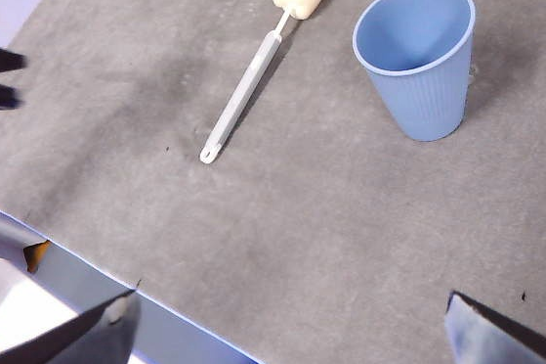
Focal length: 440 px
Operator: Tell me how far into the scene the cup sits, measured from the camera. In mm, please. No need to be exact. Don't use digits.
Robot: Three hundred fifty-one millimetres
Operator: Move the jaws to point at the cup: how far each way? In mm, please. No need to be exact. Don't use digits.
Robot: Ninety-three millimetres to the right, seventy-nine millimetres up
